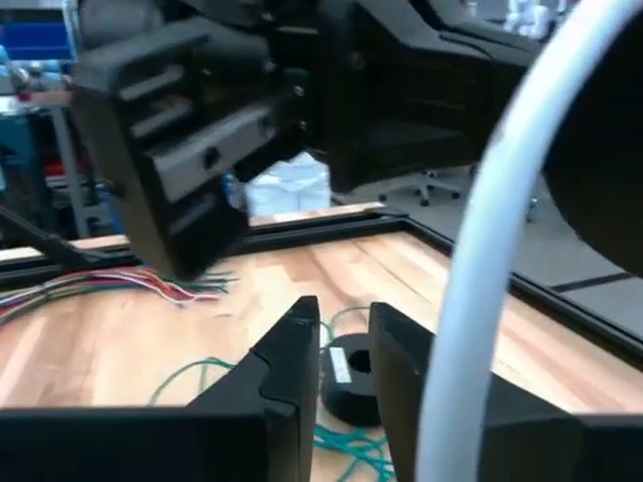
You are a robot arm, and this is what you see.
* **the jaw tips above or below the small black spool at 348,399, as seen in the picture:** above
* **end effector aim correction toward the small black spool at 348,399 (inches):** 0.8 to the right; 6.2 down
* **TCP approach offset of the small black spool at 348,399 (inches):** 6.1
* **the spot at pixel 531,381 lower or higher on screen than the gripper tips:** lower
